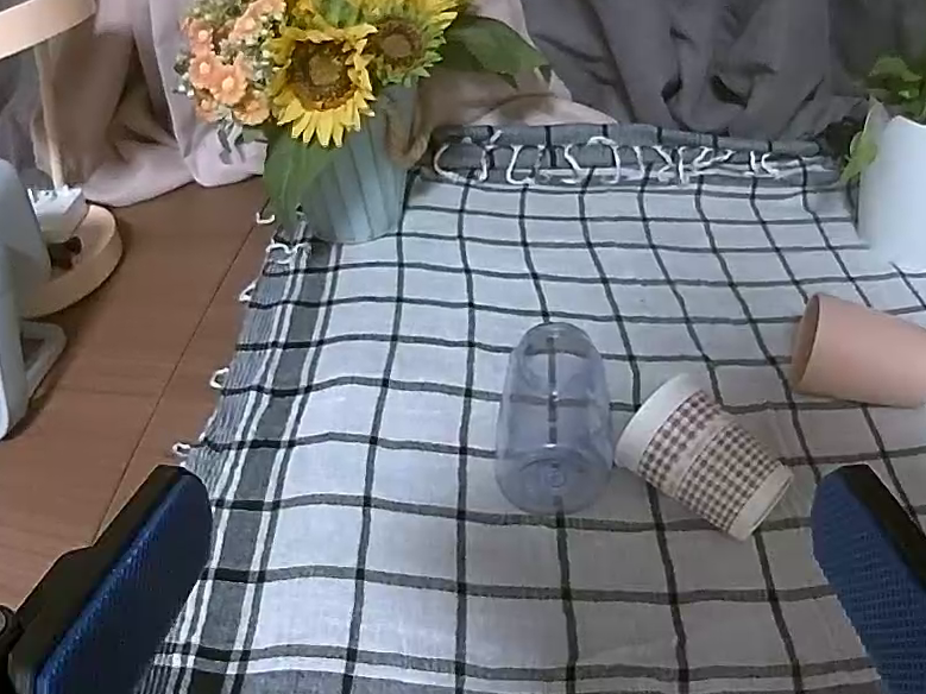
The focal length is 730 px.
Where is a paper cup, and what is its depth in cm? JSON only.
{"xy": [681, 441], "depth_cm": 40.8}
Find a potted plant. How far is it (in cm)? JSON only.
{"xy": [925, 151], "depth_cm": 57.7}
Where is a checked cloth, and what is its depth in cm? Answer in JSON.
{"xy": [384, 639], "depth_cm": 35.7}
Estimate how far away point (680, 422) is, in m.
0.413
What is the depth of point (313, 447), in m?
0.475
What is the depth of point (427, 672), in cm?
34.2
